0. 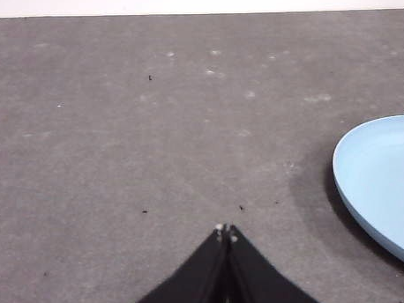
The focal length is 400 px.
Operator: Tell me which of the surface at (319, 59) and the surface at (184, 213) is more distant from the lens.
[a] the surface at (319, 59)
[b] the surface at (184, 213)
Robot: a
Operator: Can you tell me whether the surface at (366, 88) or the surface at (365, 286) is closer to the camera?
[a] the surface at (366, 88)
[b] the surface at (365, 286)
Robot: b
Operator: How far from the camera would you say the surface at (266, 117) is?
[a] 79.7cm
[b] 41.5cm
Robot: b
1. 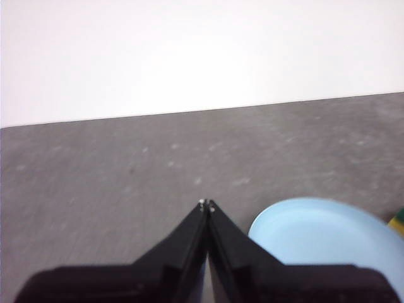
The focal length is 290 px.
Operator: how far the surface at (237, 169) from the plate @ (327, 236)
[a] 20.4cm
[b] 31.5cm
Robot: a
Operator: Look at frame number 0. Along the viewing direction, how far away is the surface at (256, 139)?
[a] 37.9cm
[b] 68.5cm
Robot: a
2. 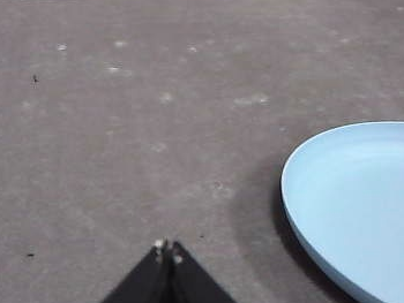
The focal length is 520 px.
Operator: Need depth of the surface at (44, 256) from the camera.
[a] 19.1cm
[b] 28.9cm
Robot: b
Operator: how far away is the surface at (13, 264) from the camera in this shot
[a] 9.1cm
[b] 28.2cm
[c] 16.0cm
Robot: b
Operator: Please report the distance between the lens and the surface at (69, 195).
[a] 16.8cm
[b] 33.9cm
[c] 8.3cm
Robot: b
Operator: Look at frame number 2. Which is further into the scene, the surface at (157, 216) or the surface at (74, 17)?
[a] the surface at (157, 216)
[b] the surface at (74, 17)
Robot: b
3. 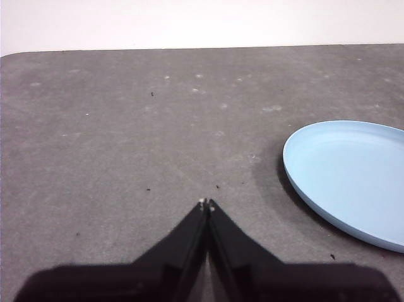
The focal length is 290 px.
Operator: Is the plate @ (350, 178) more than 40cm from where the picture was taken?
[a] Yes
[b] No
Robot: b
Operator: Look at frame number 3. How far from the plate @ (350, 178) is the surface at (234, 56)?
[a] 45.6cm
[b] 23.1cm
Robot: a
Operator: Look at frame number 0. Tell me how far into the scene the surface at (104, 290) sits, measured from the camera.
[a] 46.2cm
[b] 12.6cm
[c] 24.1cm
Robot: c
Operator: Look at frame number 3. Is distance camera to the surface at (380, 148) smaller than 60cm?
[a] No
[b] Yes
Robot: b
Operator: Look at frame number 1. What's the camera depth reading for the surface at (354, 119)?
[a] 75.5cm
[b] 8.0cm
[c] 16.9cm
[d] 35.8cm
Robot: a
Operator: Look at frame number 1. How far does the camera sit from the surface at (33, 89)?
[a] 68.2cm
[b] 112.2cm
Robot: a
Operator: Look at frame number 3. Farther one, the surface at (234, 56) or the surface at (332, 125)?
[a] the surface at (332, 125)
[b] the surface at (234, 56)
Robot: b
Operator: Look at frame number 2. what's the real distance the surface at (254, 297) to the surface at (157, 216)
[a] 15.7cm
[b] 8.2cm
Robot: b
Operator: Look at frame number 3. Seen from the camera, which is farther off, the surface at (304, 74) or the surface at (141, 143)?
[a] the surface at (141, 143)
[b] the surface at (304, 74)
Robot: b
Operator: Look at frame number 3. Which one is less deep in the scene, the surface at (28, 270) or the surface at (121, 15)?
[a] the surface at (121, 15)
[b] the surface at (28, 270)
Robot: b
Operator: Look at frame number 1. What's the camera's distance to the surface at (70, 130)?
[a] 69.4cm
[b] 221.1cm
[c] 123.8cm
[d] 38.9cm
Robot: a
